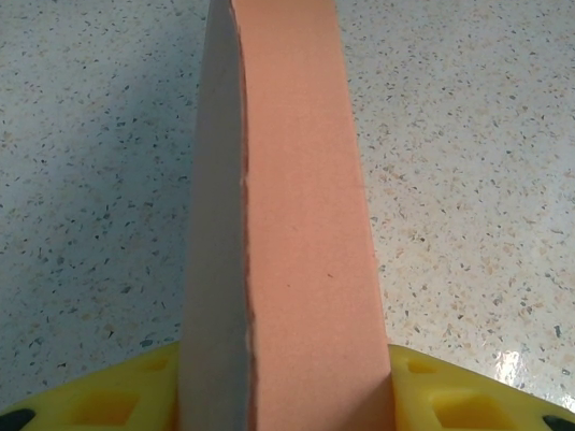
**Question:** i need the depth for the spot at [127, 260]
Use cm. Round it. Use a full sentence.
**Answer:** The spot at [127, 260] appears at a camera distance of 19 centimeters.

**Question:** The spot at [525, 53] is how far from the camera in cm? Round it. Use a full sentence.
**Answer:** The depth at the spot at [525, 53] is 29 centimeters.

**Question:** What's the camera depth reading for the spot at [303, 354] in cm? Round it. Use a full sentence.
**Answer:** The estimated depth of the spot at [303, 354] from the camera is 7 centimeters.

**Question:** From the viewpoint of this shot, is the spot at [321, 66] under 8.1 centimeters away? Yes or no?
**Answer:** no

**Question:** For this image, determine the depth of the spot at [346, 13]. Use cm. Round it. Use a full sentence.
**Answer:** Seen from the camera, the spot at [346, 13] lies at a depth of 30 centimeters.

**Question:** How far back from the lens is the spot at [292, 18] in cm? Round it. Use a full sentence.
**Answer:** The camera sees the spot at [292, 18] at a depth of 12 centimeters.

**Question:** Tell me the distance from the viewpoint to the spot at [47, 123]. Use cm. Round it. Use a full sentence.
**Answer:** Seen from the camera, the spot at [47, 123] lies at a depth of 23 centimeters.

